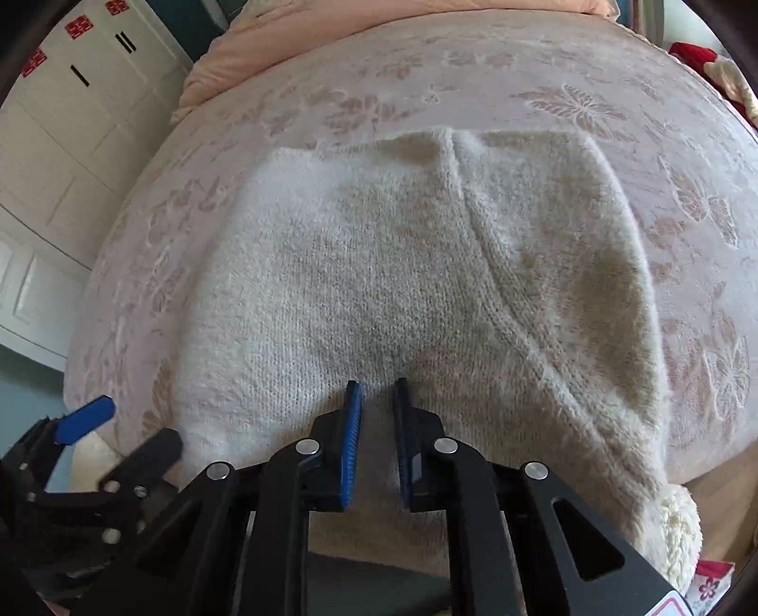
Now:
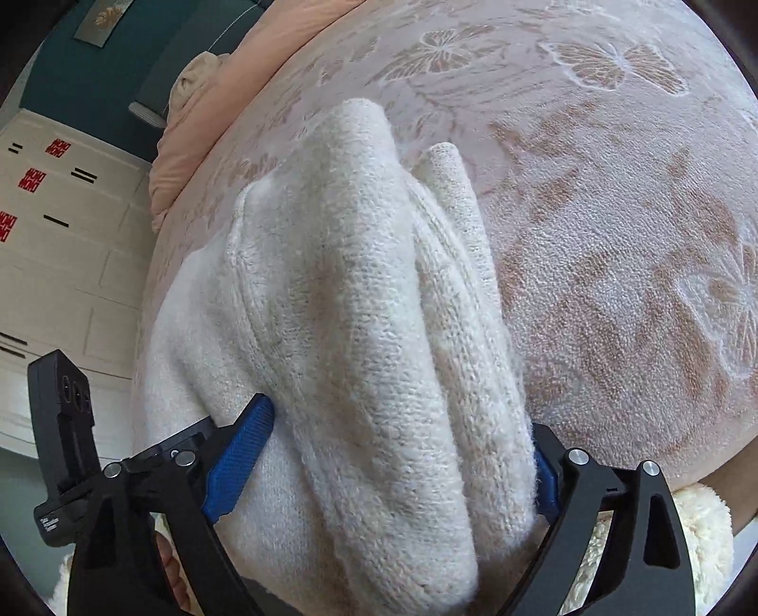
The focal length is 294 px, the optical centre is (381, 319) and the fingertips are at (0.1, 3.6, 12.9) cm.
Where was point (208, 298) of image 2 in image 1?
[401, 216]
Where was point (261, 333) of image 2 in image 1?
[508, 279]
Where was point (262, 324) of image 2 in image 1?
[510, 271]
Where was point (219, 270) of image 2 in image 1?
[433, 195]
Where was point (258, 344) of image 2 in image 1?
[498, 287]
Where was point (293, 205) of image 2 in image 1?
[542, 186]
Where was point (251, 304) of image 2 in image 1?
[495, 248]
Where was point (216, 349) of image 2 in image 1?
[408, 274]
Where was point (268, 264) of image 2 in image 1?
[513, 219]
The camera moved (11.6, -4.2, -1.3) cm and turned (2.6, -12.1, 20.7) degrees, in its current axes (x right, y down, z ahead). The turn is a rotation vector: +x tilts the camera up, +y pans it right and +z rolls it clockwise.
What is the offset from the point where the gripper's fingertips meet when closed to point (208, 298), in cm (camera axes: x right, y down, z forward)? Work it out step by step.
Match in image 1: (401, 216)
Lens distortion: too large to triangulate
Depth by eye ≈ 14.4 cm
Right of the camera ≈ -9.7 cm
Down from the camera ≈ -1.2 cm
From the fingertips = (right, down, depth) - fingertips = (-9.7, -1.2, 14.4) - (0.1, 3.6, 12.9) = (-9.8, -4.8, 1.5) cm
Between the fingers? no
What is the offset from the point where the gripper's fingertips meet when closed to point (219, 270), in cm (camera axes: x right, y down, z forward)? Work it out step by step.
Match in image 1: (433, 195)
Lens distortion: too large to triangulate
Depth by eye ≈ 13.9 cm
Right of the camera ≈ -8.7 cm
Down from the camera ≈ -2.6 cm
From the fingertips = (right, down, depth) - fingertips = (-8.7, -2.6, 13.9) - (0.1, 3.6, 12.9) = (-8.8, -6.2, 1.0) cm
Between the fingers? no
